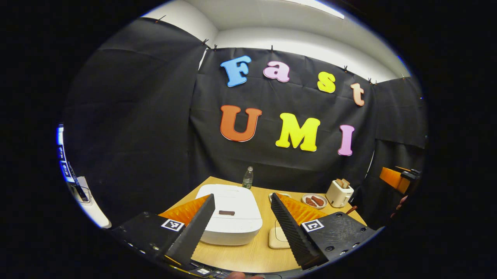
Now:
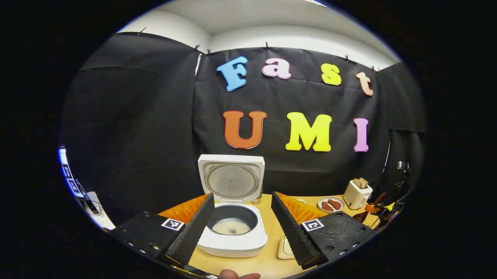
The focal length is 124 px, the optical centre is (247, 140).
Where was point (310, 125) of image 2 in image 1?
[300, 126]
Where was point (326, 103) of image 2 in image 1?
[317, 108]
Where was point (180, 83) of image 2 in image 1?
[184, 73]
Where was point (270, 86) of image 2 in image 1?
[268, 87]
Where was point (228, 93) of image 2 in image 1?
[228, 89]
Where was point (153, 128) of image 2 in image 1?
[153, 114]
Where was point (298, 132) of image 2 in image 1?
[288, 131]
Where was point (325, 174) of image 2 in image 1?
[309, 172]
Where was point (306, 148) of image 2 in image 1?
[294, 146]
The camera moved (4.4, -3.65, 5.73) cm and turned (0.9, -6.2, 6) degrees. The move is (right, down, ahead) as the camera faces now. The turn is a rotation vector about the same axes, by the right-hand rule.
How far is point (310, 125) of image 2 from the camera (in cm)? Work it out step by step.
Same point in image 1: (300, 126)
Lens distortion: too large to triangulate
Depth by eye ~ 76.4 cm
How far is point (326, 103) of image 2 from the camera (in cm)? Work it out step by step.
Same point in image 1: (317, 108)
Lens distortion: too large to triangulate
Depth by eye ~ 72.1 cm
